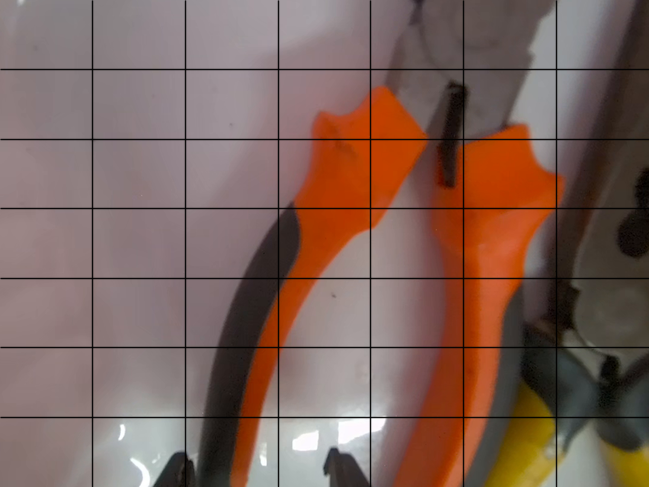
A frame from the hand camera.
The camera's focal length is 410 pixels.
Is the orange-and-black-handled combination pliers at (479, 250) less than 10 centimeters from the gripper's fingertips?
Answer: yes
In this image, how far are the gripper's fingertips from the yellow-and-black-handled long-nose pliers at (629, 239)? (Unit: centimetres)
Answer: about 9.2 centimeters
